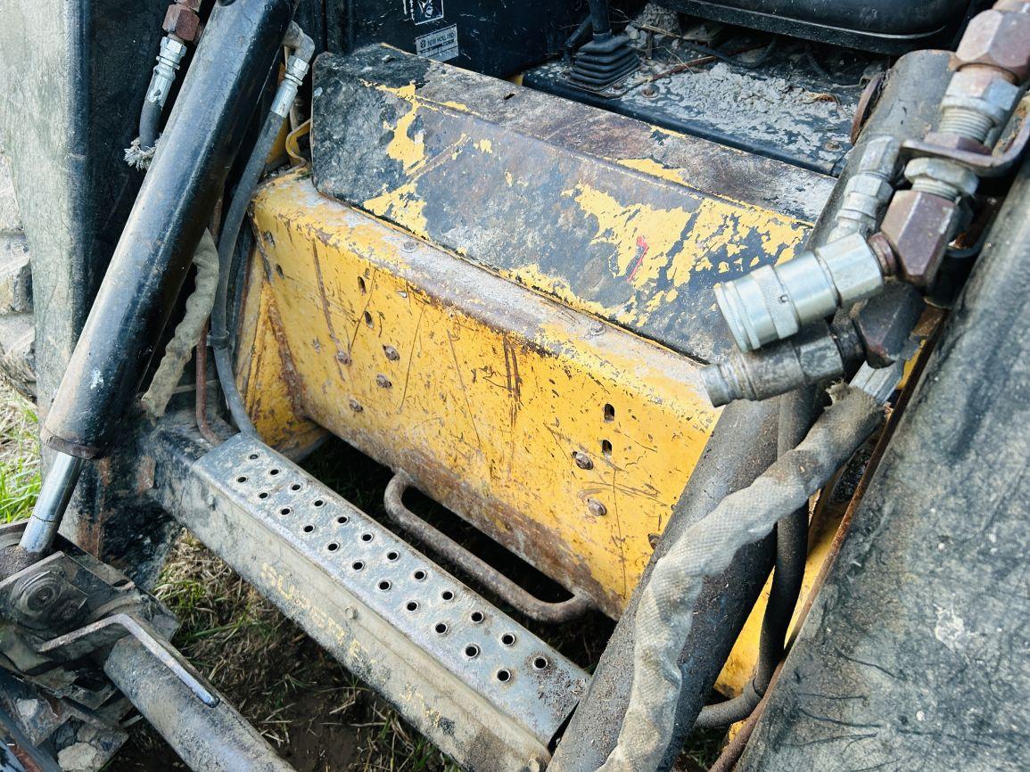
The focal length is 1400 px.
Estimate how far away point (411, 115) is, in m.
1.548
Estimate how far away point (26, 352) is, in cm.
164.1
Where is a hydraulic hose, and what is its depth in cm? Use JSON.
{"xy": [241, 211], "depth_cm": 156.5}
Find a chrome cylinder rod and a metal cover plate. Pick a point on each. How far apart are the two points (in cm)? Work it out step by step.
Chrome cylinder rod: at (52, 504), depth ≈ 145.2 cm
Metal cover plate: at (403, 586), depth ≈ 141.8 cm
Difference across the image ≈ 37.5 cm
Depth difference = 145.2 - 141.8 = 3.4 cm
Distance = sqrt(difference across the image^2 + depth difference^2) = sqrt(37.5^2 + 3.4^2) = 37.7 cm
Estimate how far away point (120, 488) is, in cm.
162.8
